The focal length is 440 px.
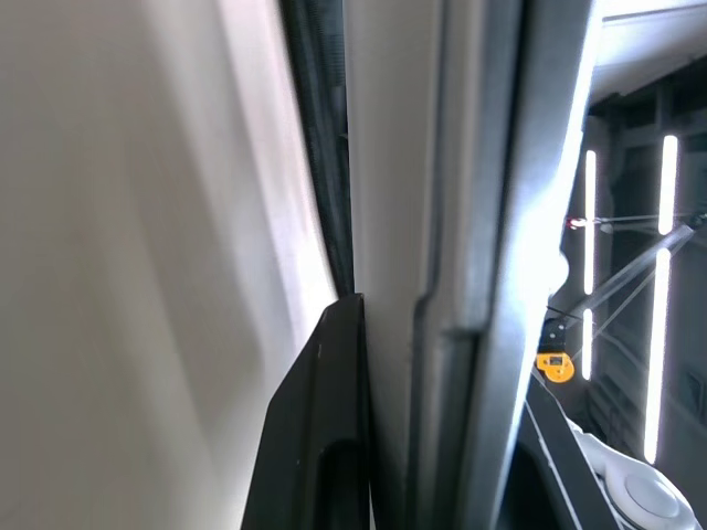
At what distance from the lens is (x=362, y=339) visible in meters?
0.074

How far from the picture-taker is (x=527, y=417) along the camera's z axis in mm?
65

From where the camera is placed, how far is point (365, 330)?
76 mm

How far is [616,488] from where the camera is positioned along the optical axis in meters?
0.349

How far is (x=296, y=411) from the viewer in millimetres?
64

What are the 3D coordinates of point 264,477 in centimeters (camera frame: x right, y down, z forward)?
(-1.2, 2.9, 5.9)

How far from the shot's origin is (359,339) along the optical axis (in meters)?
0.074

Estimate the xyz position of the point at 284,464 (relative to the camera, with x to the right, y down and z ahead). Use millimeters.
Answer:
(-9, 27, 59)

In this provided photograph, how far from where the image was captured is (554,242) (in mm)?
54

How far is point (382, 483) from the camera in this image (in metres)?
0.065

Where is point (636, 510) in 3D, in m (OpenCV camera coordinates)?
(0.222, 0.193, 0.335)

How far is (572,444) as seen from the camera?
6.4 cm
